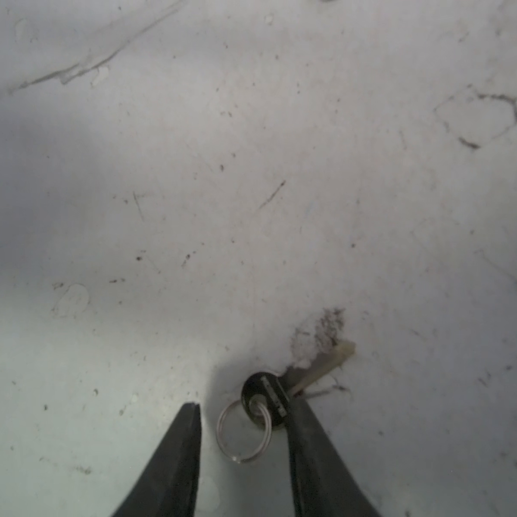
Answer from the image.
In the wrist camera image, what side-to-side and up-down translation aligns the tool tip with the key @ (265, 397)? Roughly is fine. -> 0.01 metres to the right, then 0.00 metres up
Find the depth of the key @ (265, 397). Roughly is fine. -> 0.10 metres
